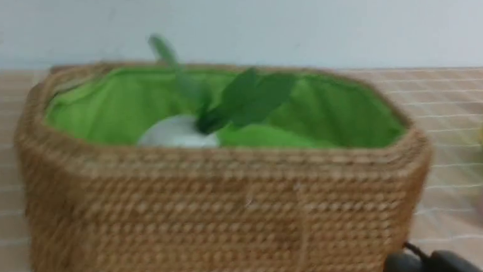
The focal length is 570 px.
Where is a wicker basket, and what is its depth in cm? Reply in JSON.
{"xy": [224, 232], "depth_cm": 33.5}
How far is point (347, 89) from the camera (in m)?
0.443
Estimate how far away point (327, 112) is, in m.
0.458
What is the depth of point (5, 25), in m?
0.705
